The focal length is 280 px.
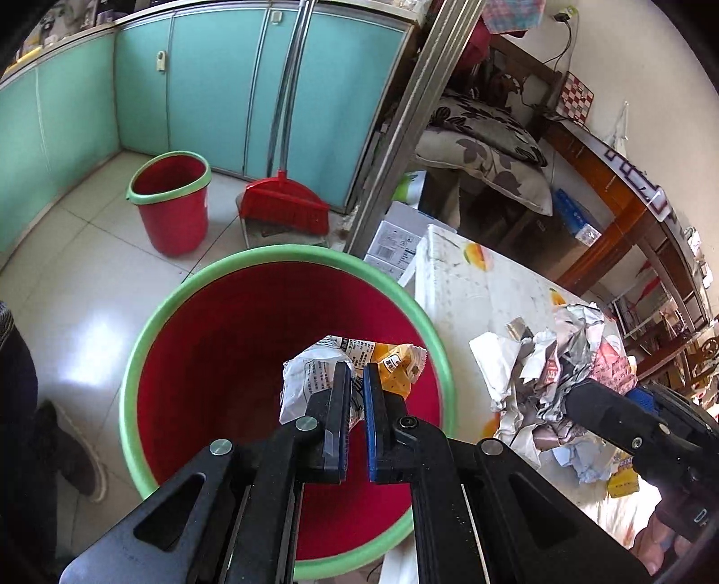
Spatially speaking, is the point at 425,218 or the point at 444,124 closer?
the point at 425,218

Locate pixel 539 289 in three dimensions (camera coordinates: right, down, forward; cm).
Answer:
(28.9, -1.0, 36.4)

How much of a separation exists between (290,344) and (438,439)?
0.863 ft

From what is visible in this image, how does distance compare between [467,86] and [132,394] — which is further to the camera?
[467,86]

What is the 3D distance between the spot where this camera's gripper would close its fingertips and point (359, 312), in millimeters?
128

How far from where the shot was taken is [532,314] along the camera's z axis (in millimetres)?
324

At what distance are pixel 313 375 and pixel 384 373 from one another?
0.031 metres

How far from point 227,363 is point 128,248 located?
0.757 meters

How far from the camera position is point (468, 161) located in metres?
0.676

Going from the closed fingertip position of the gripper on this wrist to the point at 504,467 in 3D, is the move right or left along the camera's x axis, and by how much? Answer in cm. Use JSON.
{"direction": "right", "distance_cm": 3.9}

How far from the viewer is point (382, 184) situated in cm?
61.9

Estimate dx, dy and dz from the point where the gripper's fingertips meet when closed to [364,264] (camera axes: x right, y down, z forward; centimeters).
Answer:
(0.8, -6.0, 9.6)

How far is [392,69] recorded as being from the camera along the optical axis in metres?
0.559

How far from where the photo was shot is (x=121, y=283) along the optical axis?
610mm

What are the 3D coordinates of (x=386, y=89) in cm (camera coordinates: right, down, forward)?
(9.0, -57.2, 60.8)

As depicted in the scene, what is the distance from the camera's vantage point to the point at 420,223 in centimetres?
61.8

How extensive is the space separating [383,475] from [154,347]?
180mm

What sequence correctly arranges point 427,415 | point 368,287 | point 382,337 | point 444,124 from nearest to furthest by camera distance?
point 427,415 < point 368,287 < point 382,337 < point 444,124

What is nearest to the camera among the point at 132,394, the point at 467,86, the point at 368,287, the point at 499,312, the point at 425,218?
the point at 132,394

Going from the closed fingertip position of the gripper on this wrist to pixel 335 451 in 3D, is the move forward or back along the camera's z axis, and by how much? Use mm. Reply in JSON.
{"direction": "back", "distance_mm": 62}

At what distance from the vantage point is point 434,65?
0.379 metres

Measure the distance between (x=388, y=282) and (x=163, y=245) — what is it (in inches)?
29.51

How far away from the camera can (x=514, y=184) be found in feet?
2.255

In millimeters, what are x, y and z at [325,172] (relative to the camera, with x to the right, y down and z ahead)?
(-99, -416, 873)

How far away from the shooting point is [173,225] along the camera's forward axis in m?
0.609

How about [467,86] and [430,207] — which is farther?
[467,86]

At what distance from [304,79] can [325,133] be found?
0.198 m
